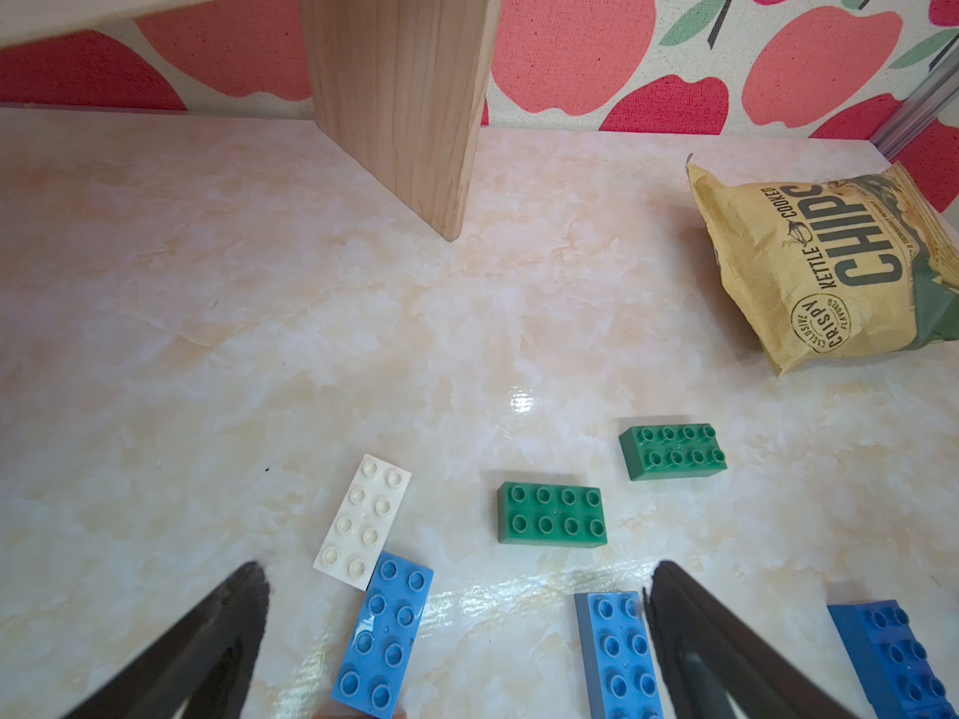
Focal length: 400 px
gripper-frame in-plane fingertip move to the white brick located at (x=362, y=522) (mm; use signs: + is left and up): (+56, -97)
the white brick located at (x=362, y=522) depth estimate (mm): 230
